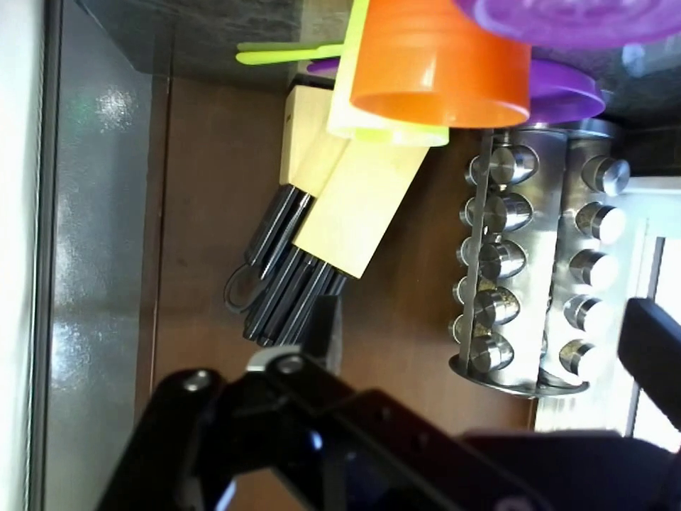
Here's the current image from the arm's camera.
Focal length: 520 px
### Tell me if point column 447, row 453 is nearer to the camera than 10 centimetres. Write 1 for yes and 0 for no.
1

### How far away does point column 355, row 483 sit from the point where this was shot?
~10.2 centimetres.

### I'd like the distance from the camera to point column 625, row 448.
~8.9 centimetres.

